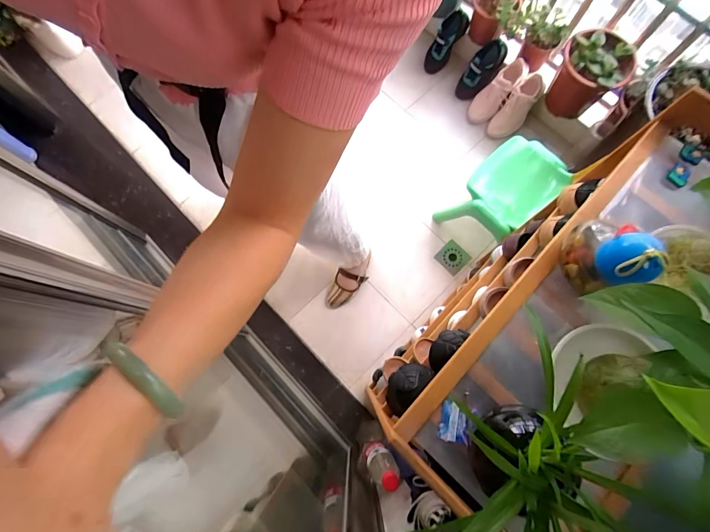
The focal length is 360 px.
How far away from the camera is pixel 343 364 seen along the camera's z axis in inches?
47.10

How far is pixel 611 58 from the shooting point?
112.4cm

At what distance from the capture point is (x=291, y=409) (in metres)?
1.156

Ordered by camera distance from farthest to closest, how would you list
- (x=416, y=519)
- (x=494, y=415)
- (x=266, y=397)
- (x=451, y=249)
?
(x=451, y=249), (x=266, y=397), (x=416, y=519), (x=494, y=415)

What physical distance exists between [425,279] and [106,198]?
45.80 inches

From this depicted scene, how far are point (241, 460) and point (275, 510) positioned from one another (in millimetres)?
171

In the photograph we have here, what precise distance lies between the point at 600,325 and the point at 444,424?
0.691 ft

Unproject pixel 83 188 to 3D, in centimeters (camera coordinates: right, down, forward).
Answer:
(-96.9, -27.8, 130.1)

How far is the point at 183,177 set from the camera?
1327 mm

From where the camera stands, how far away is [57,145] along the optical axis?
1.366 metres

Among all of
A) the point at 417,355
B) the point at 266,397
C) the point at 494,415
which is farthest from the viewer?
the point at 266,397

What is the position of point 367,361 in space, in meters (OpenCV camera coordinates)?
(0.040, 0.316, 1.202)

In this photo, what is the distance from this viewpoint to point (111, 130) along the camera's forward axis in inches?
55.70

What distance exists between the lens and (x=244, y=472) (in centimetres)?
106.4

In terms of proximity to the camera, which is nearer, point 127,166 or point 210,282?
point 210,282

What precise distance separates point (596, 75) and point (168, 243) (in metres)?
1.485

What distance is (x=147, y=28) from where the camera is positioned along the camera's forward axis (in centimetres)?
24.9

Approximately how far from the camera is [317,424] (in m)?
1.129

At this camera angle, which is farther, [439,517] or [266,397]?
[266,397]

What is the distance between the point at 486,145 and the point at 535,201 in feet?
1.545

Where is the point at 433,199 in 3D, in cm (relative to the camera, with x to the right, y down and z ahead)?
(30.0, -25.5, 139.4)

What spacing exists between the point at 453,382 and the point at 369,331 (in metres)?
0.810

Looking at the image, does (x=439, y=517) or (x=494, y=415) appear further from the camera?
(x=439, y=517)
